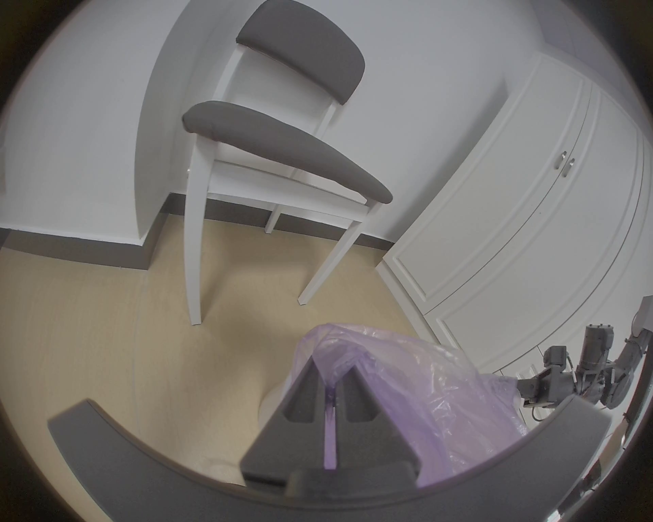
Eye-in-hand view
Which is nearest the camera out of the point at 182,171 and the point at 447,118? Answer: The point at 182,171.
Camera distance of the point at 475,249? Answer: 60.8 cm.
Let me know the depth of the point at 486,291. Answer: 56.0 cm.
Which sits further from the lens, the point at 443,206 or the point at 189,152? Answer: The point at 443,206.
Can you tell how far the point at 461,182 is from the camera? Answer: 65.3 cm.
